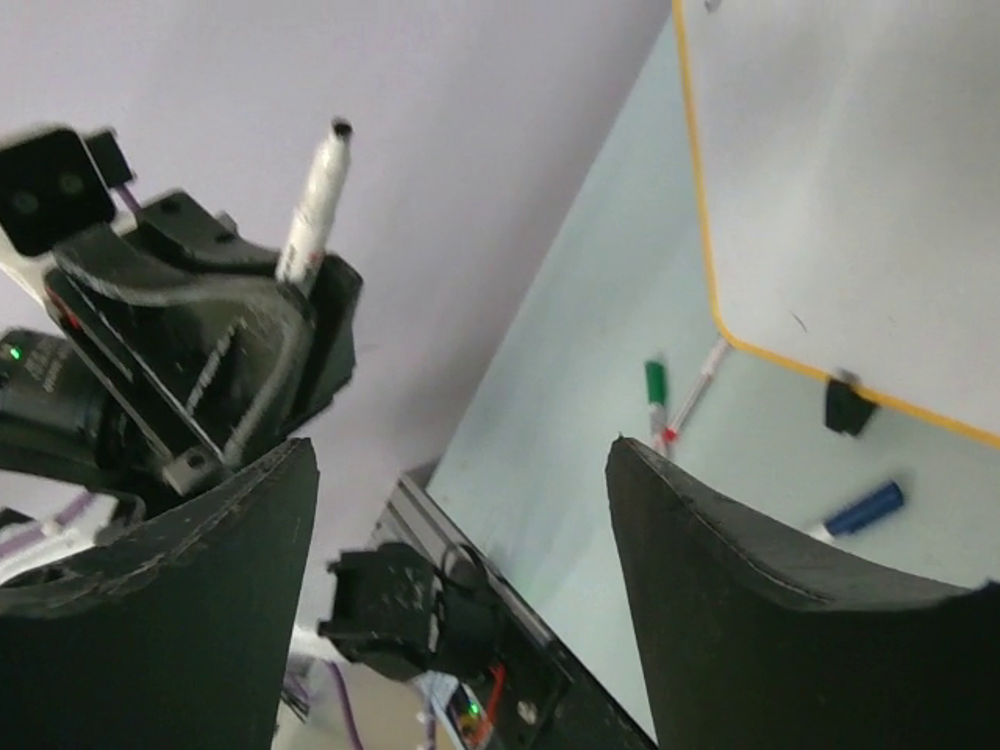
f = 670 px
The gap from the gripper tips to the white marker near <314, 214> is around 6.8 centimetres.
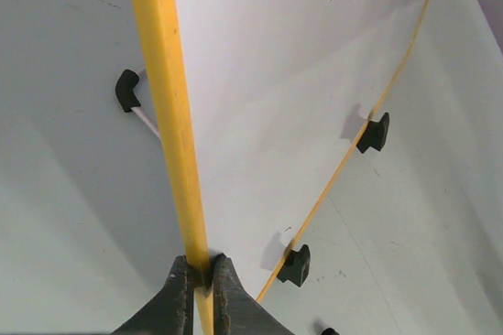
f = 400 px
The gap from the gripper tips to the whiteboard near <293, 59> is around 8.3 centimetres.
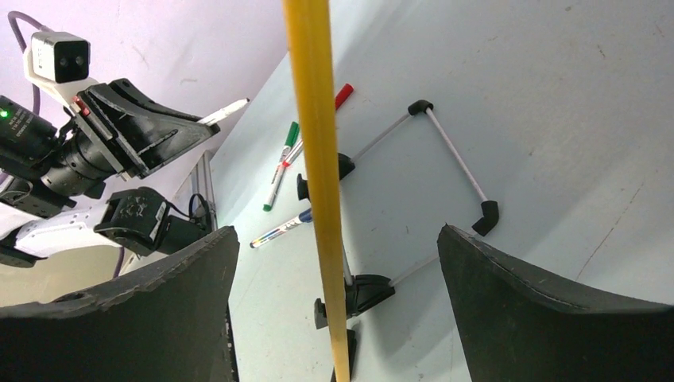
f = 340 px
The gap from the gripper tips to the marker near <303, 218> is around 24.1 centimetres.
